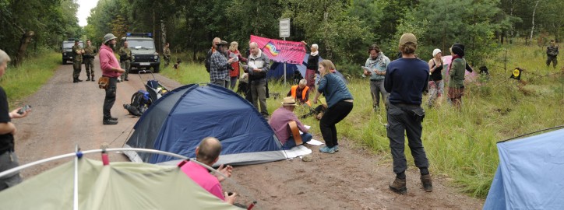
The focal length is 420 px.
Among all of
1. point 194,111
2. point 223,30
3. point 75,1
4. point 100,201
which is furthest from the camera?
point 75,1

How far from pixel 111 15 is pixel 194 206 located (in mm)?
63034

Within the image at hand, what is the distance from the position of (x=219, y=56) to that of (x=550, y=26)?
3652 centimetres

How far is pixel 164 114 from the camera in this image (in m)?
5.79

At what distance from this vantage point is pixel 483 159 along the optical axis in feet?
17.8

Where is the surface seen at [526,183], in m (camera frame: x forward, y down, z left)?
(3.35, 0.63, -1.96)

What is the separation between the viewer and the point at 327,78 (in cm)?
629

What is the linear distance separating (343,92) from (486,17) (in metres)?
14.8

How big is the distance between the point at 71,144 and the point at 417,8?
58.7 ft

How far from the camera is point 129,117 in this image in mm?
9164

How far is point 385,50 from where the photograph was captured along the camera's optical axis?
19844 millimetres

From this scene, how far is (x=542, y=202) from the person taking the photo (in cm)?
317

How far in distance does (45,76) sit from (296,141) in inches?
619

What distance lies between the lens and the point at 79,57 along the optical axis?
14969 millimetres

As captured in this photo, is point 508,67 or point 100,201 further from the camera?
point 508,67

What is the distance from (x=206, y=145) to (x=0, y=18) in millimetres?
20713

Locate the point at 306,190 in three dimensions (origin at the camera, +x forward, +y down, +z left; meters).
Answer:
(4.99, 1.02, -0.29)

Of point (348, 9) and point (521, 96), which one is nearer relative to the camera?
point (521, 96)

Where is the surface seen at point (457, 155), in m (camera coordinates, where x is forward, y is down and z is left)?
(5.63, 0.68, -2.36)

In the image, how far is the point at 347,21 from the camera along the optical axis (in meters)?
18.1

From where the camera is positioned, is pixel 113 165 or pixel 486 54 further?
pixel 486 54

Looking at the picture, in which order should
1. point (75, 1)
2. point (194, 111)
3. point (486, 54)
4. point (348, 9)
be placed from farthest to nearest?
point (75, 1) → point (348, 9) → point (486, 54) → point (194, 111)

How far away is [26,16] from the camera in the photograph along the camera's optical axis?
20578 mm
